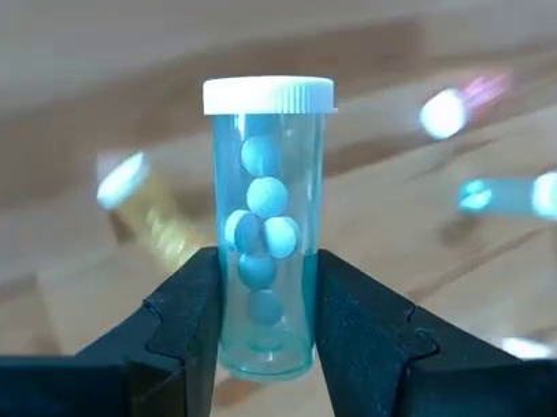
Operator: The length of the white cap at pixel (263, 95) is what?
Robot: 0.027m
